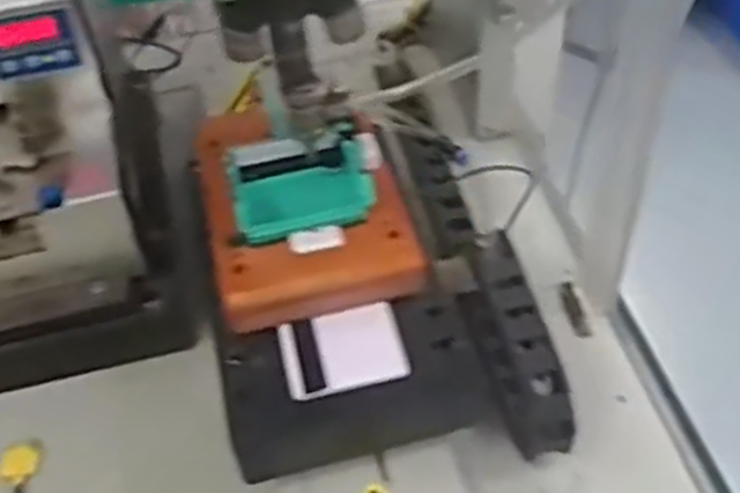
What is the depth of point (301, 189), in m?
0.472
